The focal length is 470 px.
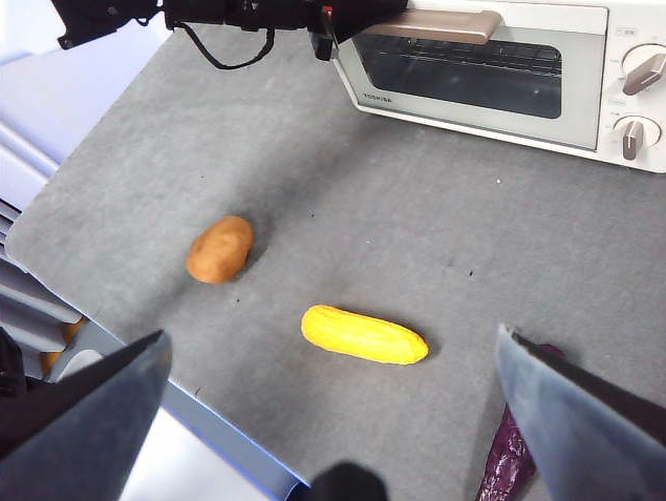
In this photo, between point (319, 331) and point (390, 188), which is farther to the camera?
point (390, 188)

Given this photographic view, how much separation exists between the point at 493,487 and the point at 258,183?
475 millimetres

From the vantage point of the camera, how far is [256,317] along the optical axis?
0.565 meters

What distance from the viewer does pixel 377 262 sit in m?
0.537

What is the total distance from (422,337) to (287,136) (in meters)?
0.373

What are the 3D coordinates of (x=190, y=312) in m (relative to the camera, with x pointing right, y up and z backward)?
(-0.181, -0.079, -0.606)

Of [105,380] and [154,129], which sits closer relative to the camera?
[105,380]

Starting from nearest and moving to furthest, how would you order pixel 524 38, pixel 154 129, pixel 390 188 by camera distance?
pixel 524 38 < pixel 390 188 < pixel 154 129

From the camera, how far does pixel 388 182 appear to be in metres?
0.586

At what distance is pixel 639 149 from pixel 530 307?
167 mm

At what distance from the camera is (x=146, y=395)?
0.113 m

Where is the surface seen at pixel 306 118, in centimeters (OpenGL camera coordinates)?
(-3.9, 19.6, -69.9)

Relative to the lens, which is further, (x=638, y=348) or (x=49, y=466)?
(x=638, y=348)

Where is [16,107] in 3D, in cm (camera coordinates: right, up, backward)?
(-91.0, 41.1, -137.6)

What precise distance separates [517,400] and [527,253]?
1.267 ft

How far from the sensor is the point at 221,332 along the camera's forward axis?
0.574 m

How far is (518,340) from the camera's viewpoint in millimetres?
123

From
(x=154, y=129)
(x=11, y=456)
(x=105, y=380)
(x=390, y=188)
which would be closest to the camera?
(x=11, y=456)

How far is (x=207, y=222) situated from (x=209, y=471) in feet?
1.070

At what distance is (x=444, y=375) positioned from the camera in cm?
45.0

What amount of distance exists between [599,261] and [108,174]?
74.8 centimetres

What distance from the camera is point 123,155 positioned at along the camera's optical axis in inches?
32.69

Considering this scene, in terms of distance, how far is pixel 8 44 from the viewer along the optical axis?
32.9 centimetres
